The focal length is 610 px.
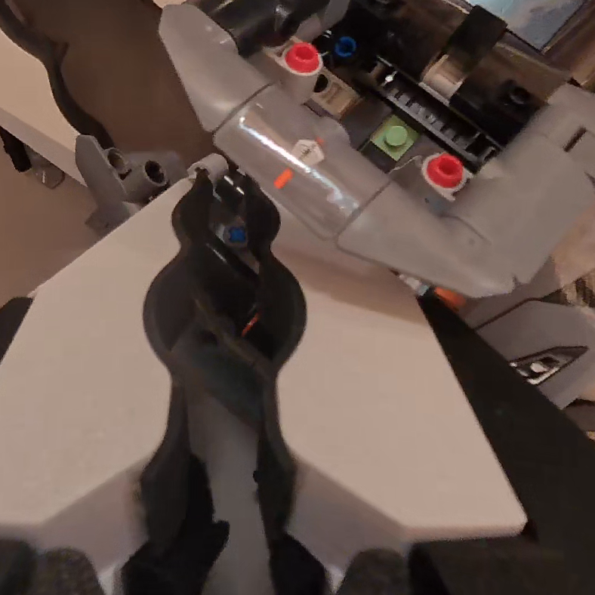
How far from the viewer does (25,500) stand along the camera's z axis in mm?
65

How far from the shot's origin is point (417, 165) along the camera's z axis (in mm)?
104

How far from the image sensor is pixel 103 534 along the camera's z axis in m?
0.068

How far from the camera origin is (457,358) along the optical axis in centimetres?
8.9

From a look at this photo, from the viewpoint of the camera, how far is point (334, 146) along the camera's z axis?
0.300ft

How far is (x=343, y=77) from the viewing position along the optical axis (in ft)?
0.455

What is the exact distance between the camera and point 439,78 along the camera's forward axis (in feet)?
0.440

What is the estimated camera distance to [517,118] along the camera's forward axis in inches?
4.94
